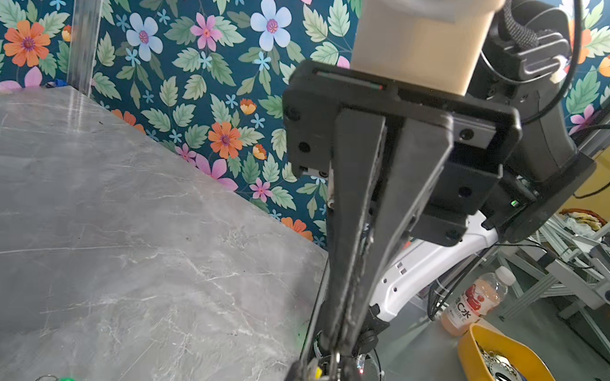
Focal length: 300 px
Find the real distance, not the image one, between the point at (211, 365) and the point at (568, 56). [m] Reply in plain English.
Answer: The Euclidean distance from the point at (211, 365) to the point at (568, 56) measures 0.490 metres.
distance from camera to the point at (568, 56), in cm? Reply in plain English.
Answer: The point at (568, 56) sits 19.8 centimetres from the camera.
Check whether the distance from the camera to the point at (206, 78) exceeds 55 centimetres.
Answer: Yep.
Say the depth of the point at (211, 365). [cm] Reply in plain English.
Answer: Along the camera's viewing axis, the point at (211, 365) is 41.7 centimetres out.
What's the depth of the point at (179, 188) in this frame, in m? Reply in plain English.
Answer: From the lens, the point at (179, 188) is about 0.653 metres away.
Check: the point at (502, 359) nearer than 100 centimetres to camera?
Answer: Yep.
